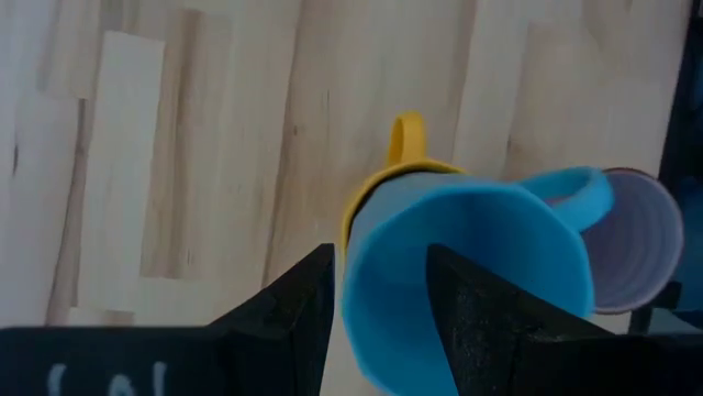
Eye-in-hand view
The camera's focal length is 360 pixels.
1. Starting from the centre of the picture, which direction leads toward the blue mug seen at x=511, y=224, right or left?
right
2. With y pointing up, when moving the mouse from the yellow handle seen at x=409, y=141 to the blue mug seen at x=511, y=224, is the vertical offset negative or positive?
negative
